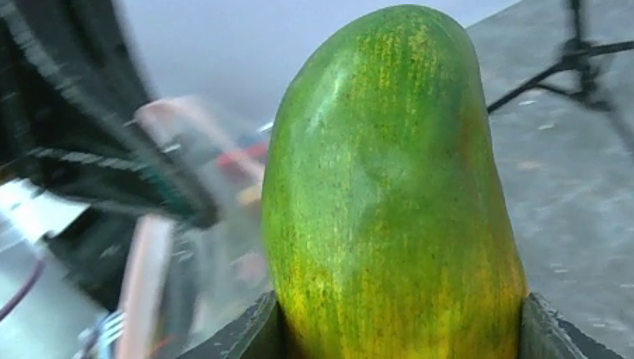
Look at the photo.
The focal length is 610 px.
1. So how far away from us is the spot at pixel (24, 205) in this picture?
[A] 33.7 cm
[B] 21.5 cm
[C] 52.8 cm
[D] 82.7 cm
[C]
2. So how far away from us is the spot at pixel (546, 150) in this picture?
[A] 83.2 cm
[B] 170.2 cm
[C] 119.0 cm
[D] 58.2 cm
[D]
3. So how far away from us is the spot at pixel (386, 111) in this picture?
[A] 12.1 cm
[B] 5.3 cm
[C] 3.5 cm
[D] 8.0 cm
[A]
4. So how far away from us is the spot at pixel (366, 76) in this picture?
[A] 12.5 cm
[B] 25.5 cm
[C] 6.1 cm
[A]
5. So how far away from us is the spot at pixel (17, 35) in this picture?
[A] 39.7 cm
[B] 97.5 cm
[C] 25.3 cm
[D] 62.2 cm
[C]
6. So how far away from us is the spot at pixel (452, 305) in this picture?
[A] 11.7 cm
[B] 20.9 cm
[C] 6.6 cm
[A]
